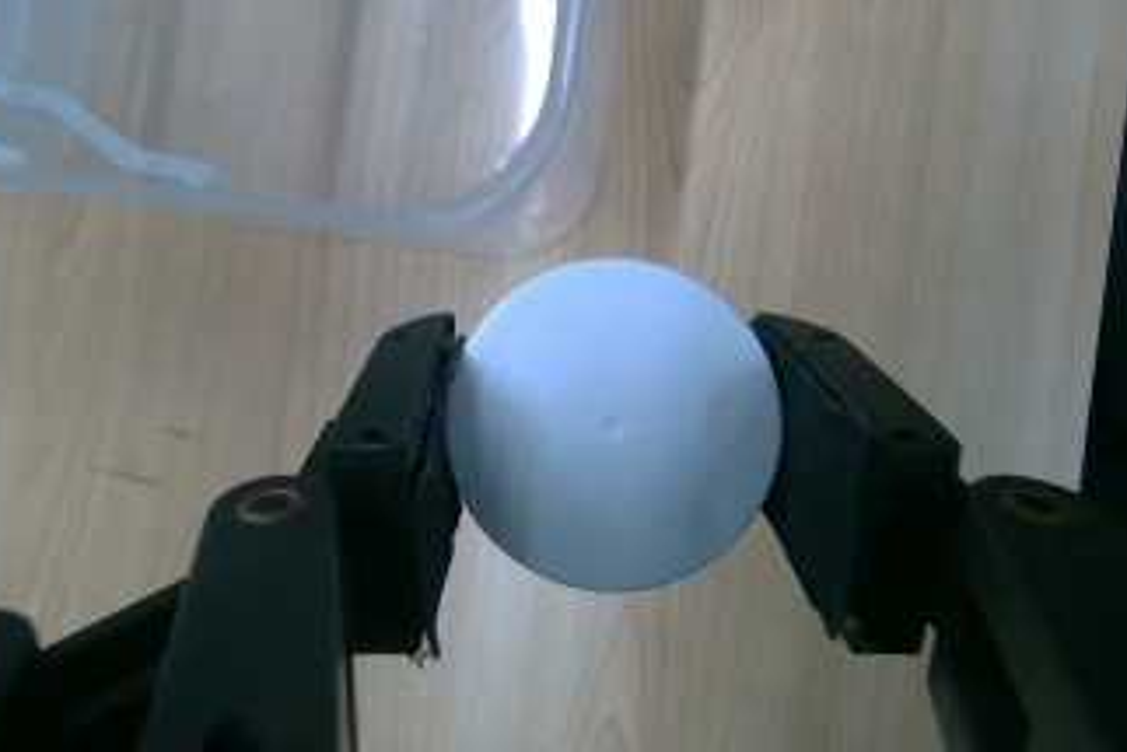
| gripper opening for the white ball at pixel (614,410) | 3.9 centimetres |
| distance camera to the white ball at pixel (614,410) | 8.8 centimetres |
